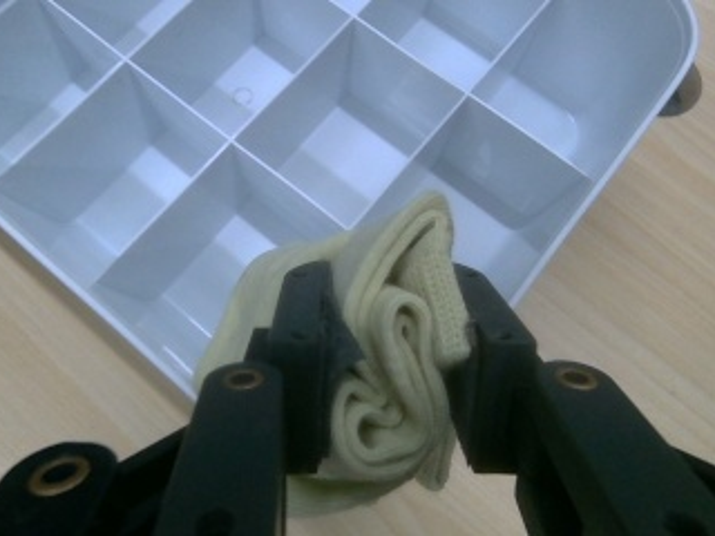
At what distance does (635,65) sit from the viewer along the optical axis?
0.729ft

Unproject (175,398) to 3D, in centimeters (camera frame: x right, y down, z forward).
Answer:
(-8.6, 6.1, 22.3)

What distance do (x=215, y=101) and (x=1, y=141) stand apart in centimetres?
11.4

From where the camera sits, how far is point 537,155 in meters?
0.208

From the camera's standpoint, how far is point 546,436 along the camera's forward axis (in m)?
0.063

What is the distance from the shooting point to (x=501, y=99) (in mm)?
270

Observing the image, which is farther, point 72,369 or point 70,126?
point 72,369

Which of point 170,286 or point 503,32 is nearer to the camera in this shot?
point 170,286

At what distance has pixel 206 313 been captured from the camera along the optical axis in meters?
0.231

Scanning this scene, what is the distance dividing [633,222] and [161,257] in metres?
0.233

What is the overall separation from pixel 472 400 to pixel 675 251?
229mm

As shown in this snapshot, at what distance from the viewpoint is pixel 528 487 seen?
0.227ft

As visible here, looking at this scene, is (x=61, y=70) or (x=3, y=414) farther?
(x=61, y=70)

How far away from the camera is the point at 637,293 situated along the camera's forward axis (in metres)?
0.246

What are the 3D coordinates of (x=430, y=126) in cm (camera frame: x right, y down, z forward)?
(3.5, -7.0, 24.1)

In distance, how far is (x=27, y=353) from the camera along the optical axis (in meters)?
0.225

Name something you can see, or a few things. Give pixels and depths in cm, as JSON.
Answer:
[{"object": "rolled yellow cloth", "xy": [398, 380], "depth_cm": 8.2}]

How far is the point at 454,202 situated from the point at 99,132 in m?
0.174
